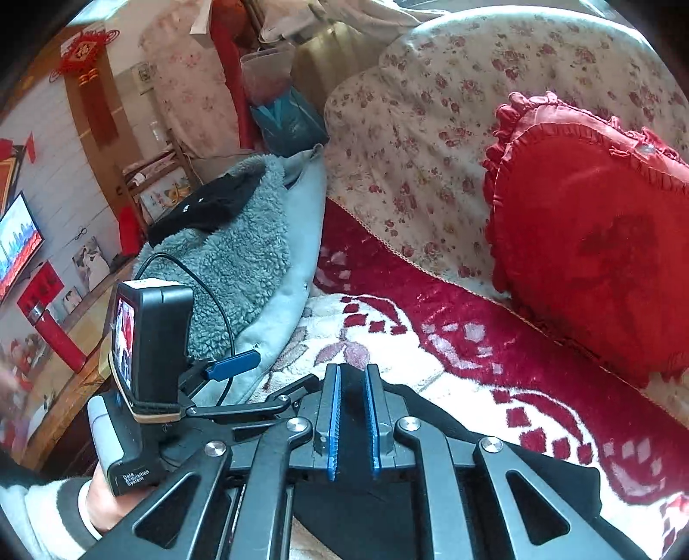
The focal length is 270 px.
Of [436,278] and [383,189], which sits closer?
[436,278]

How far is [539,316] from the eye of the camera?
283mm

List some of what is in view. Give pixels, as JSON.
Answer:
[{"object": "red heart cushion", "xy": [599, 241]}]

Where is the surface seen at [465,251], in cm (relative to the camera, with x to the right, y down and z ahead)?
(20.9, -9.5, 42.8)

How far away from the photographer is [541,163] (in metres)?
0.20

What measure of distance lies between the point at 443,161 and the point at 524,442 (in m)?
0.46

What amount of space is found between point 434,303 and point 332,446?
30.0cm

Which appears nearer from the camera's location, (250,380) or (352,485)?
(352,485)

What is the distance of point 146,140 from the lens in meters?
0.99

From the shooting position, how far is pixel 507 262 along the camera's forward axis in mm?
292

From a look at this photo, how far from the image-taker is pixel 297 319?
36.5 centimetres

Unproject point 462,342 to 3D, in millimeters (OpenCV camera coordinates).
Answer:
(128, 41, 272)

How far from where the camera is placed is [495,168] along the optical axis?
287mm

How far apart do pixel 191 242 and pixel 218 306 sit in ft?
0.39

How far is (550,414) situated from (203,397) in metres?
0.39

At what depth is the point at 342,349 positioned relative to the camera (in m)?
0.32

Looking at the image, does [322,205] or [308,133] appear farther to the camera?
[308,133]

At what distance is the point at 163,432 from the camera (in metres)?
0.10
